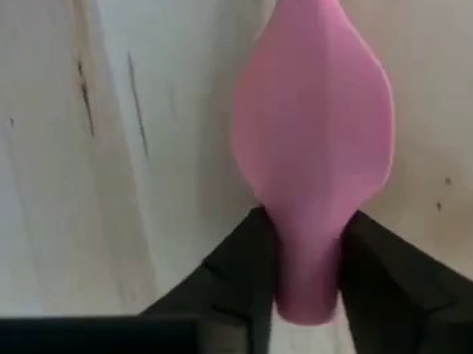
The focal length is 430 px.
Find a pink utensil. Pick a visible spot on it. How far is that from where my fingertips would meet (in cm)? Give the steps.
Where the fingertips would meet: pixel (315, 233), depth ≈ 10.9 cm
Pink utensil: pixel (313, 119), depth ≈ 8.5 cm
Ahead = object depth - fingertip depth = 8.5 - 10.9 = -2.4 cm
Right of the fingertips ≈ -0.3 cm
Down from the fingertips ≈ -2.6 cm
Distance = sqrt(ahead^2 + right^2 + down^2) = sqrt((-2.4)^2 + (-0.3)^2 + (-2.6)^2) = 3.6 cm
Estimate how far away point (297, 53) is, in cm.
8.4
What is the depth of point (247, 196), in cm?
10.1
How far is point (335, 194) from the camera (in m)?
0.088
